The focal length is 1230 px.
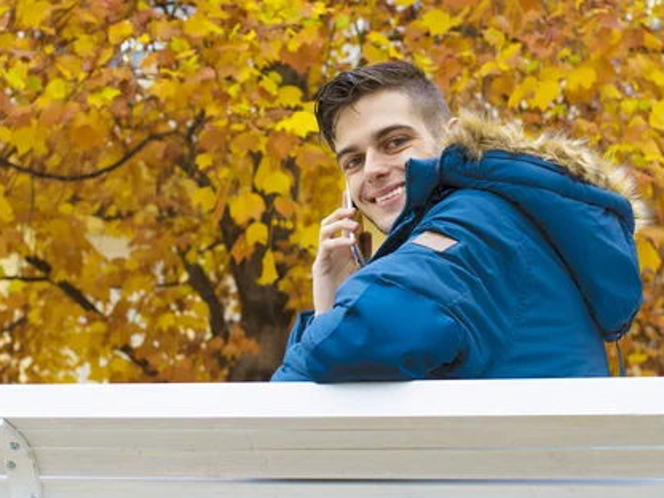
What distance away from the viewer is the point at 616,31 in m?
5.46

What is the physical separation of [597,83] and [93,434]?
3.94 m

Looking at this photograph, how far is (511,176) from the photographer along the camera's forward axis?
2.29 m

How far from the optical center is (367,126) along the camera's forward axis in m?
2.99

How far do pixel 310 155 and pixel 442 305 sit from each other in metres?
3.28

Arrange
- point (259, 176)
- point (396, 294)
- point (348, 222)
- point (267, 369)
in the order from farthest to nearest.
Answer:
point (267, 369) → point (259, 176) → point (348, 222) → point (396, 294)

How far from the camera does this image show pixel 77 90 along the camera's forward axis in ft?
18.2

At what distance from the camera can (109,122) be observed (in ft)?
20.2

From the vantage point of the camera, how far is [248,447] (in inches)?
85.0

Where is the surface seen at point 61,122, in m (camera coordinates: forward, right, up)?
(5.38, -1.19, 0.56)

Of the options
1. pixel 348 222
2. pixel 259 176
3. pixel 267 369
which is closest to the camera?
pixel 348 222

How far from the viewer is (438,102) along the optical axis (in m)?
3.15

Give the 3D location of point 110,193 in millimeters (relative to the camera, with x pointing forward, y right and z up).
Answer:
(7638, -1374, 342)

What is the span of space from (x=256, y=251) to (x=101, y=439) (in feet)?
15.7

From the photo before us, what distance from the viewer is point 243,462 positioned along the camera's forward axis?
2.19 metres

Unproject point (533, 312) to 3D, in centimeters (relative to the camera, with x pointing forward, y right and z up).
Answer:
(225, 37, -11)

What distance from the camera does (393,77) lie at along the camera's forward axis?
3020 millimetres

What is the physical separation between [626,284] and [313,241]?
3.26 m

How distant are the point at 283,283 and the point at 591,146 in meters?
1.87

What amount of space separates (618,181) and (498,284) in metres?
0.46

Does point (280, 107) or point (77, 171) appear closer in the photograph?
point (280, 107)

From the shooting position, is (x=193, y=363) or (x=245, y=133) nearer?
(x=245, y=133)
